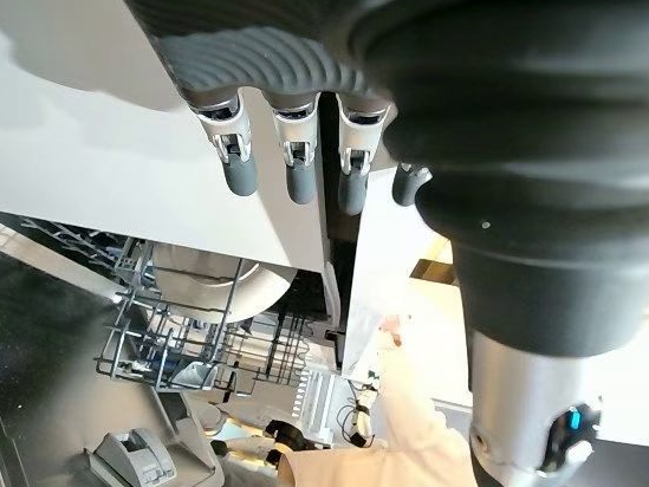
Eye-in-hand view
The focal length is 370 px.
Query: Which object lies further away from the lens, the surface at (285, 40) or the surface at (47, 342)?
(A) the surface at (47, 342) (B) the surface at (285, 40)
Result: A
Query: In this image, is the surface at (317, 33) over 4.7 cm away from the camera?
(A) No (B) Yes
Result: B
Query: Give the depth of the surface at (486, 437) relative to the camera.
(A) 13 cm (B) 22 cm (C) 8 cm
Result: C
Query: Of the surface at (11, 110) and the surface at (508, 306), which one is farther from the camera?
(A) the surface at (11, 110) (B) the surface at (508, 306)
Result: A
